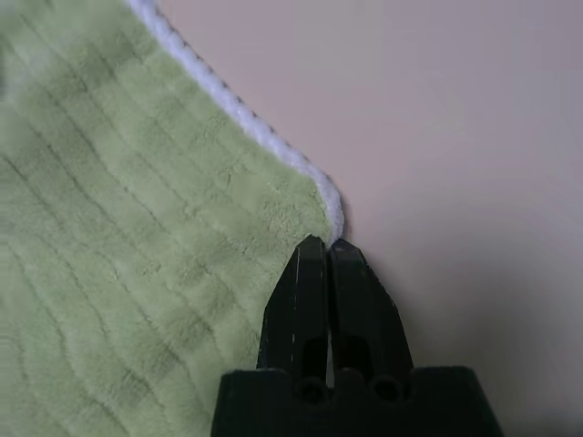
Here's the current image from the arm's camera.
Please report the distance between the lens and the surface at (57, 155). ~143 millimeters
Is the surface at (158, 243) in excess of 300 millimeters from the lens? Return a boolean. false
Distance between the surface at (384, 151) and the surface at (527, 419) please ~105 millimeters
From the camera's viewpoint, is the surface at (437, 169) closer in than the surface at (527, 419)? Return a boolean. false
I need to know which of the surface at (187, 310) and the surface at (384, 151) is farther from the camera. the surface at (384, 151)
